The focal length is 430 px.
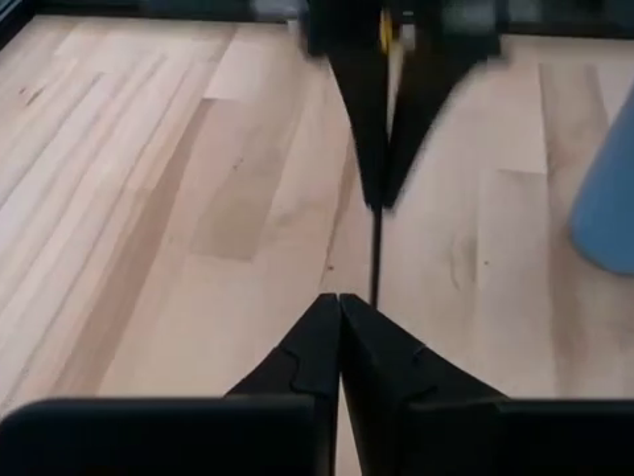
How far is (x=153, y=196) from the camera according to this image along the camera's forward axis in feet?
1.026

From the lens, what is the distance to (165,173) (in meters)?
0.325

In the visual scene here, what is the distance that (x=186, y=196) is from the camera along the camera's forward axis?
0.311 m

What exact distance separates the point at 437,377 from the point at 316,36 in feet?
0.403

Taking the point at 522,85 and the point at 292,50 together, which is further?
the point at 292,50

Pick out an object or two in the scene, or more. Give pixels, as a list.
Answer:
- thin dark paintbrush [377, 258]

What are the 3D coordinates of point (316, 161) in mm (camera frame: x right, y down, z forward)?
(-1, -57, 322)

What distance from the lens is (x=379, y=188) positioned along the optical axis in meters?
0.184

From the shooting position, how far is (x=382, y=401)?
0.067m

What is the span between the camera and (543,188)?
0.971ft

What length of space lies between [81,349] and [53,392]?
0.087 ft

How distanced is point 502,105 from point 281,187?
0.616 ft

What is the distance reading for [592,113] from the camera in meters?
0.332

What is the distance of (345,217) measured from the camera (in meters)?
0.292

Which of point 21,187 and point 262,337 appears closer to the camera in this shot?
point 262,337

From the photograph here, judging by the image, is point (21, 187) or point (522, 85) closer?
point (21, 187)

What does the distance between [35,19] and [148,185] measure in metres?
0.314

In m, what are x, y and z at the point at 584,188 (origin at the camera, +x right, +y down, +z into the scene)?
(0.155, -0.029, 0.253)
